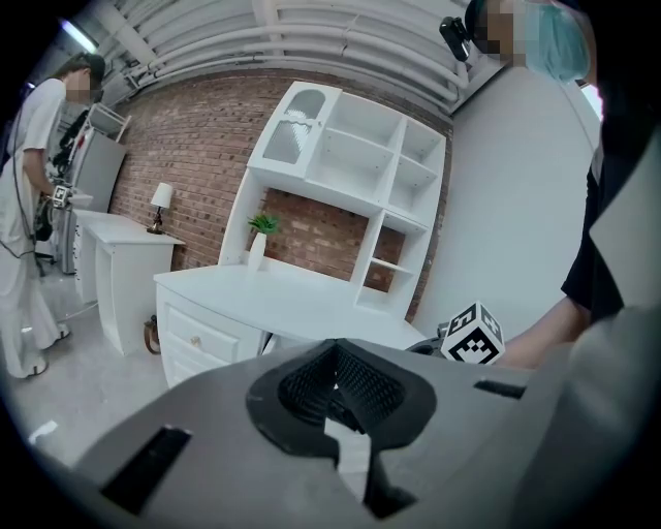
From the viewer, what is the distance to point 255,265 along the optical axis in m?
0.82

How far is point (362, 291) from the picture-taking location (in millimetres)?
997

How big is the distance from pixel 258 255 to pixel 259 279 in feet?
0.55

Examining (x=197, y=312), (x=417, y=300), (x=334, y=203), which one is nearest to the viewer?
(x=197, y=312)

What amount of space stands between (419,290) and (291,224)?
106.6 centimetres

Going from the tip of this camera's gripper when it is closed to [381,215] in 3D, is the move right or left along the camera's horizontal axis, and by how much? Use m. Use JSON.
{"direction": "right", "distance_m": 0.235}

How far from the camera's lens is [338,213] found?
1016 millimetres

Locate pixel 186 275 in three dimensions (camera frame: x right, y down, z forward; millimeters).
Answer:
(-529, 46, 444)

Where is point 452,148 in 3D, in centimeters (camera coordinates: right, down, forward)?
(113.0, -107.6, 104.7)

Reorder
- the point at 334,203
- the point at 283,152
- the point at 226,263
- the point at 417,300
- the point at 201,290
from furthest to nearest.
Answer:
1. the point at 417,300
2. the point at 334,203
3. the point at 226,263
4. the point at 283,152
5. the point at 201,290

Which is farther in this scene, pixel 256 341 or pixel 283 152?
pixel 283 152

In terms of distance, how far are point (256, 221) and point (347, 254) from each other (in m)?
0.60

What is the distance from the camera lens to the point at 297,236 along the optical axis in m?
1.01

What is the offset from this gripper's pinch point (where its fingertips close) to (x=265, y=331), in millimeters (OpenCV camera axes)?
(-181, 125, 260)

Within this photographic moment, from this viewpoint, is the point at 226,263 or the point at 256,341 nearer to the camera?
the point at 256,341

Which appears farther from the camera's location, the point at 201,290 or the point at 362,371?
the point at 201,290

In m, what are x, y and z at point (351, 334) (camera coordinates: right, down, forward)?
(0.062, 0.228, 0.469)

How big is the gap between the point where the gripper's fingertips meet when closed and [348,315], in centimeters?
54.0

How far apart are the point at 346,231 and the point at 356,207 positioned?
221 millimetres

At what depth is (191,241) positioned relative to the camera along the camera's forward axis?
3.122 feet

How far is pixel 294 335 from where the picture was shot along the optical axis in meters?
0.38

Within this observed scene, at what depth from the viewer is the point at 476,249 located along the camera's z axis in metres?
0.74

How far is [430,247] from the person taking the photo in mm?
1094

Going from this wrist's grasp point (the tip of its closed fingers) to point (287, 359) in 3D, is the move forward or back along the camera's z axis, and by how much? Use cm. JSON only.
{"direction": "back", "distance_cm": 3.2}

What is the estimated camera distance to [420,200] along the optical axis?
878 millimetres

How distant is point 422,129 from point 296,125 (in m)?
0.77

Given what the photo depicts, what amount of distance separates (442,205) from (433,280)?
2.041ft
